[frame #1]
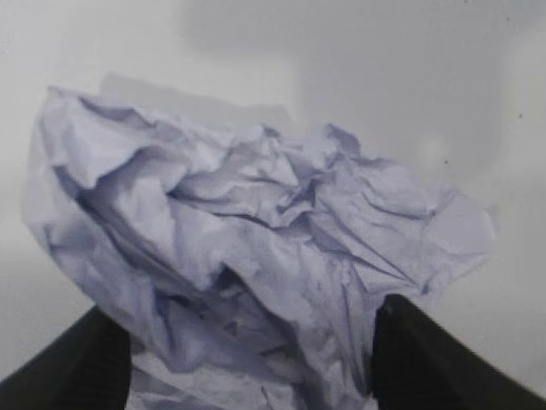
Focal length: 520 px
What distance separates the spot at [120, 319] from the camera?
approximately 0.103 m
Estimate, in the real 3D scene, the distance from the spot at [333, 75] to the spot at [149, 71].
approximately 0.048 m
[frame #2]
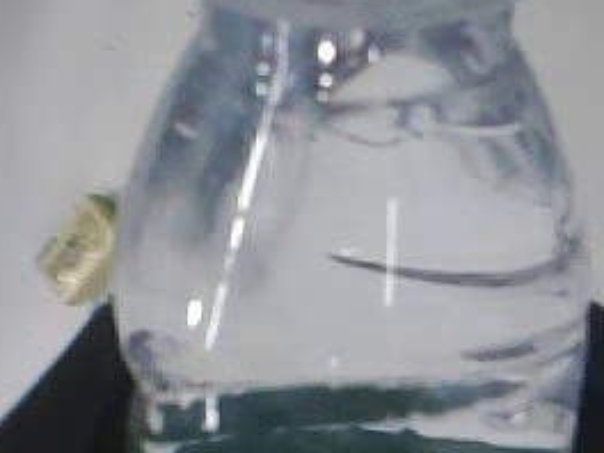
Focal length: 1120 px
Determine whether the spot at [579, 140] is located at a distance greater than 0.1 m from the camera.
yes
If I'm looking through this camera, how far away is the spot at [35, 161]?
approximately 0.409 m
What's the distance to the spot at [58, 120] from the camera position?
approximately 0.404 m
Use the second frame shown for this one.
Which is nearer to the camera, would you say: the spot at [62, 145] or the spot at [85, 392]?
the spot at [85, 392]
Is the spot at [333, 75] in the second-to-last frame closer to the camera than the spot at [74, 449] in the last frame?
no
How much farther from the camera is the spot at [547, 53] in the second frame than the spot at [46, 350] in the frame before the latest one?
0.231 m
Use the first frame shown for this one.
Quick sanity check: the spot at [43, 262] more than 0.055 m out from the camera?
yes
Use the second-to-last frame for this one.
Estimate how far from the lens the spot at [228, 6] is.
approximately 0.127 m
